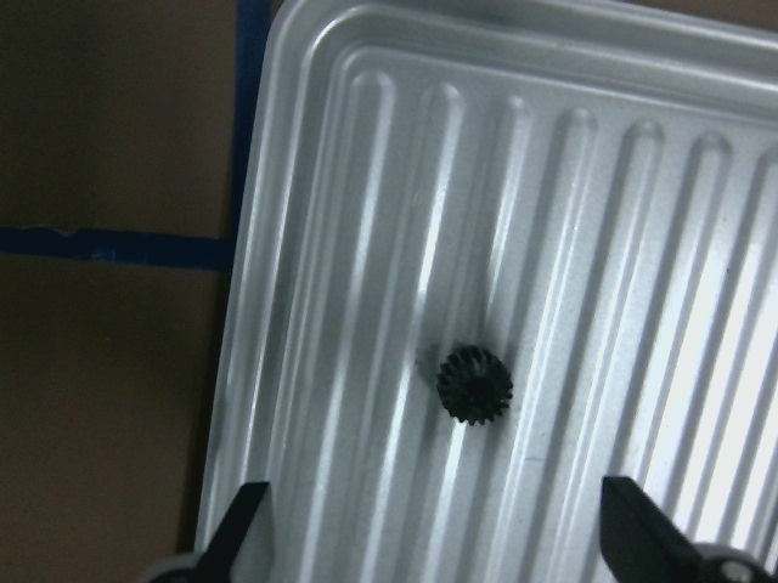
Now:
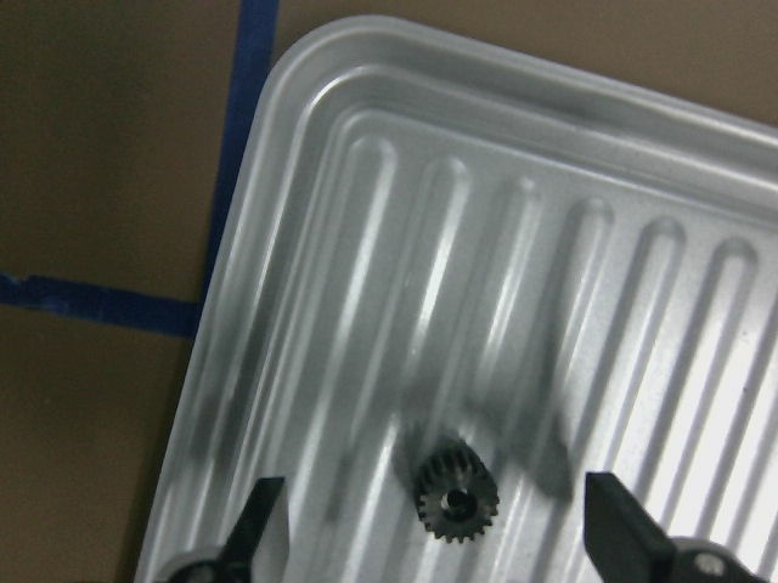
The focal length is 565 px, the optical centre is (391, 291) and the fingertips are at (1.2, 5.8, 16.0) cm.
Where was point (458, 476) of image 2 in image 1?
[475, 367]
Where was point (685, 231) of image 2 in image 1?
[663, 131]
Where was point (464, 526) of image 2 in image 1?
[484, 409]
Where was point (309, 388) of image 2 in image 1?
[336, 304]
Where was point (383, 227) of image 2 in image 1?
[388, 154]
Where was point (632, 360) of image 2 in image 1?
[623, 253]
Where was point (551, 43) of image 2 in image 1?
out of view
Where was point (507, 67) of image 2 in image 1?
out of view
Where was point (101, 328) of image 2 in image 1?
[147, 270]
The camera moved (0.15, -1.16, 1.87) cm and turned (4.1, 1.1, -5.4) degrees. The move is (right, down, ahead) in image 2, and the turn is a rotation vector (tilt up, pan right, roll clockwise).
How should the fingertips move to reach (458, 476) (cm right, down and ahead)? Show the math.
Same point in image 1: (475, 367)
Lens distortion: small
Corrected for the turn = (475, 367) rotated by (-4.1, -1.1, 5.4) degrees = (455, 416)
Parallax in y = 416 − 476 = -60 px
Pixels from centre = 416 − 291 = 125 px
Depth = (focal length × move down − pixels from centre × move ahead) ÷ parallax = (565 × (-1.16) − 125 × 1.87) ÷ (-60) = (-655.4 − 233.75) ÷ (-60) = -889.15 ÷ (-60) = 14.8 cm
Right of the camera = (x − centre x) × depth ÷ focal length = (458 − 391) × 14.8 ÷ 565 = 1.8 cm
Down from the camera = (y − centre y) × depth ÷ focal length = (476 − 291) × 14.8 ÷ 565 = 4.8 cm
Offset = (right, down, depth) − fingertips = (1.8, 4.8, 14.8) − (1.2, 5.8, 16.0) = (0.6, -1.0, -1.2) cm
Is that point where the fingertips would close? maybe
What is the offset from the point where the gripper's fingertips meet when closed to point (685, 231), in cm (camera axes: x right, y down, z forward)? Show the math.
Same point in image 1: (663, 131)
Lens distortion: small
Corrected for the turn = (663, 131) rotated by (-4.1, -1.1, 5.4) degrees = (657, 200)
Parallax in y = 200 − 231 = -31 px
Pixels from centre = 200 − 291 = -91 px
Depth = (focal length × move down − pixels from centre × move ahead) ÷ parallax = (565 × (-1.16) − (-91) × 1.87) ÷ (-31) = (-655.4 − (-170.17)) ÷ (-31) = -485.23 ÷ (-31) = 15.7 cm
Right of the camera = (x − centre x) × depth ÷ focal length = (685 − 391) × 15.7 ÷ 565 = 8.2 cm
Down from the camera = (y − centre y) × depth ÷ focal length = (231 − 291) × 15.7 ÷ 565 = -1.7 cm
Offset = (right, down, depth) − fingertips = (8.2, -1.7, 15.7) − (1.2, 5.8, 16.0) = (7.0, -7.5, -0.3) cm
Is that point where the fingertips would close? no
